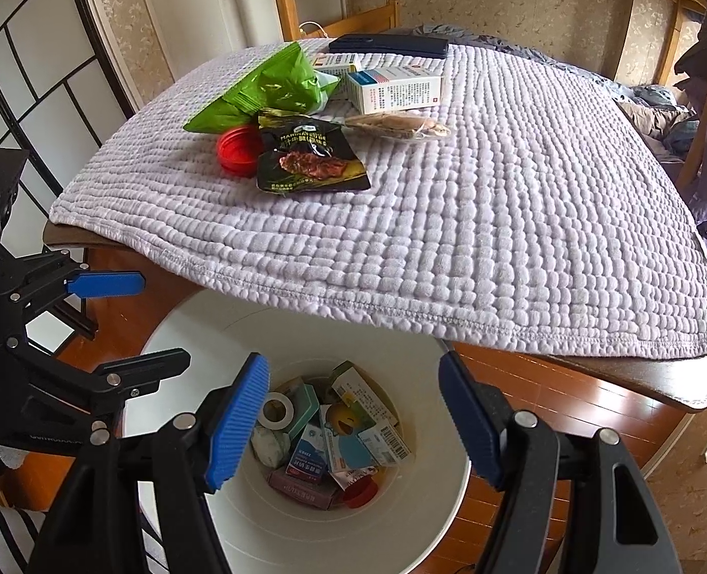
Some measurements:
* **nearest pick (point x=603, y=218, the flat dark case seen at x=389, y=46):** point x=603, y=218
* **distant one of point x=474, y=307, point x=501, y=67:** point x=501, y=67
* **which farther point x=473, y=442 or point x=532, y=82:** point x=532, y=82
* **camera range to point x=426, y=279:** 14.7 cm
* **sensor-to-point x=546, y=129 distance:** 21.2 cm
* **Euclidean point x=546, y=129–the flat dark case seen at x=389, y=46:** 23.5 cm
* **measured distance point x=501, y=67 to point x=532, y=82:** 4.9 cm
